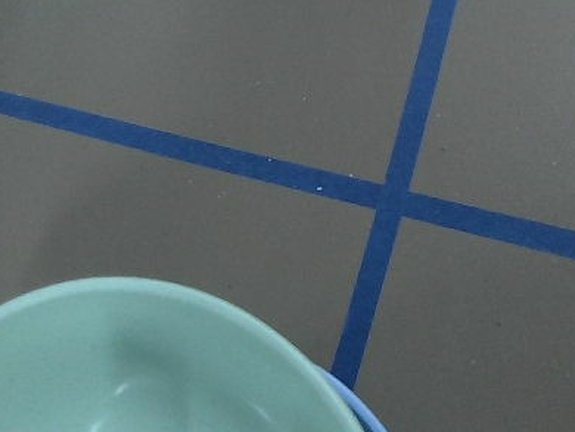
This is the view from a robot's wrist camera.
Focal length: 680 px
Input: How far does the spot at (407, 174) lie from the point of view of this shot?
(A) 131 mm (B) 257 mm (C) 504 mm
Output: B
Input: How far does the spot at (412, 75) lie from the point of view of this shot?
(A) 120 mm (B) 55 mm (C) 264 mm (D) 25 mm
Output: C
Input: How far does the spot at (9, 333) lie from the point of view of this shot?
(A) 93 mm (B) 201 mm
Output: B
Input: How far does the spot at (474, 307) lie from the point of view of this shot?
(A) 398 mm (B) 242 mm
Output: B
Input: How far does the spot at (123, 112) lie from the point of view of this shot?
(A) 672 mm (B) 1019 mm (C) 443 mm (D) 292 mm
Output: D
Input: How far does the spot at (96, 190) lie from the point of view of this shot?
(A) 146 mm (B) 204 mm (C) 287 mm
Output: C
